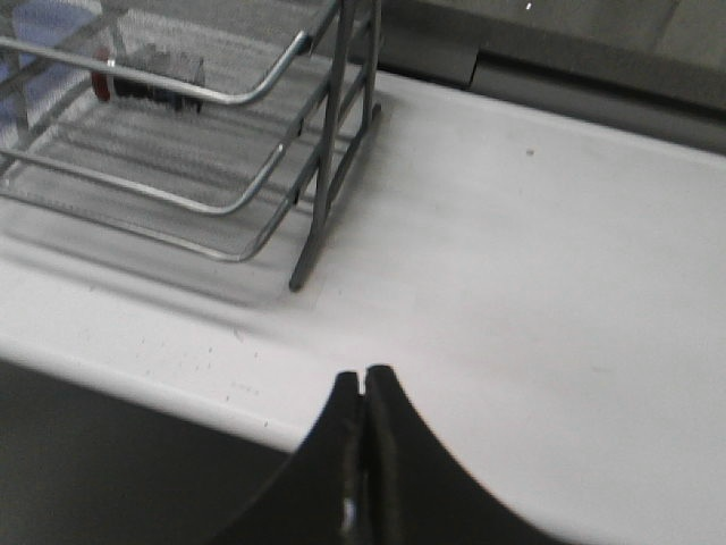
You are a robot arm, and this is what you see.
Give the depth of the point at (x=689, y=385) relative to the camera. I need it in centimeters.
42.8 cm
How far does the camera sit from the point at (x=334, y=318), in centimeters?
43.2 cm
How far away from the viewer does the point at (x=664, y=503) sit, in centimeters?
36.1 cm
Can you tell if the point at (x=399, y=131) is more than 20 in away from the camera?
yes
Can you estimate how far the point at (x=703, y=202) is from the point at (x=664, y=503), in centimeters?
36.0 cm
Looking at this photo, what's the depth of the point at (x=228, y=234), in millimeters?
473 mm
